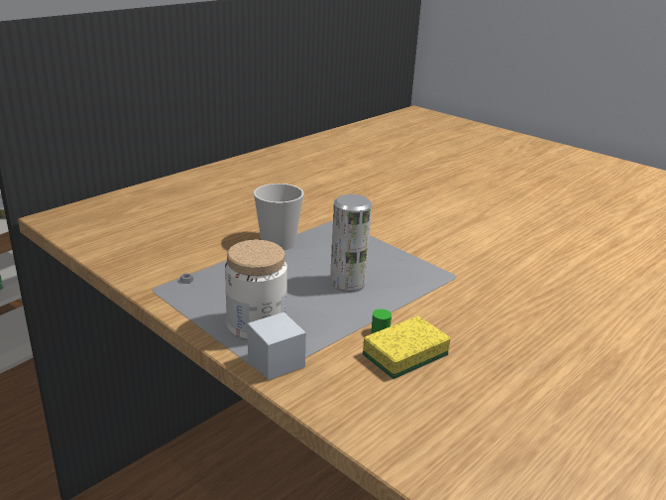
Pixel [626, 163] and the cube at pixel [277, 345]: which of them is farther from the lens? pixel [626, 163]
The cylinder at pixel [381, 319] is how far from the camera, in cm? 87.1 cm
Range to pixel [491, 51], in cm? 169.5 cm
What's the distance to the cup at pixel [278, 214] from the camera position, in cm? 104.7 cm
